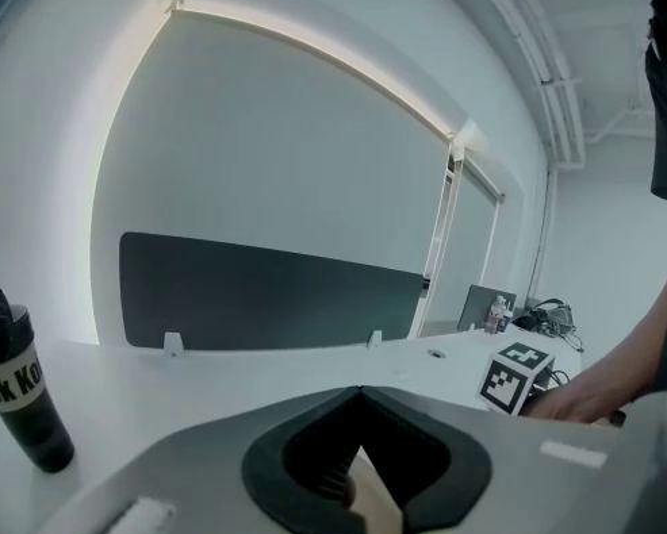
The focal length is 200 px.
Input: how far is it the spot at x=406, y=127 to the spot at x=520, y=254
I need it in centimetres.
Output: It comes to 137.1 cm.
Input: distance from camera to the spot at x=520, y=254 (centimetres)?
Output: About 125.5 cm from the camera.
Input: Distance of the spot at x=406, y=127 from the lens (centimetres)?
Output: Around 76.7 cm.
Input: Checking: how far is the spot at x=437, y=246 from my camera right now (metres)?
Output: Around 1.059 m.
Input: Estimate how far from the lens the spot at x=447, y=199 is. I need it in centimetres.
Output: Estimated at 104.0 cm.
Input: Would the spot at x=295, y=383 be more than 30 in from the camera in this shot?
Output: no
